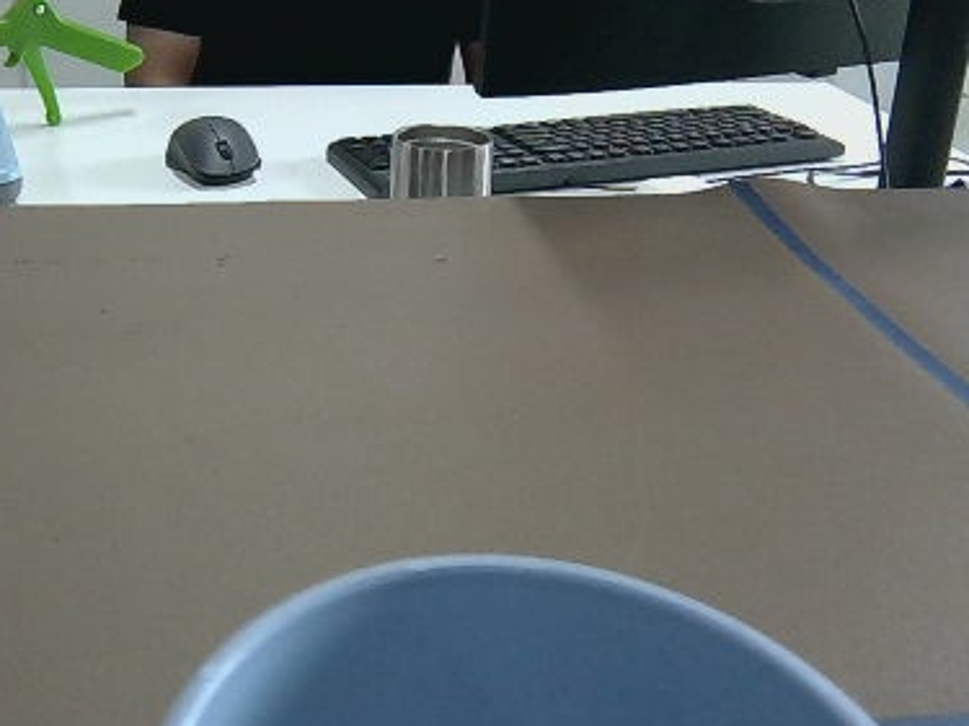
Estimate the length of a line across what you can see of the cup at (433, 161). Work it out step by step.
Real span ≈ 5.5 cm
Endpoints: (391, 161), (489, 161)
Span in pixels = 489 - 391 = 98 px
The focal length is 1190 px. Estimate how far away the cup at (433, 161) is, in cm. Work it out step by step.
Distance from the camera = focal length × real span / span in pixels = 1190 × 5.5 / 98 = 66.8 cm
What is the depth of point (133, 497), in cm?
36.8
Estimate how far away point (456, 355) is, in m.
0.463
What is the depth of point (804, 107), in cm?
117.2
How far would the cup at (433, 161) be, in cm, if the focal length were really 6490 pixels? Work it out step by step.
Distance from the camera = focal length × real span / span in pixels = 6490 × 5.5 / 98 = 364.2 cm
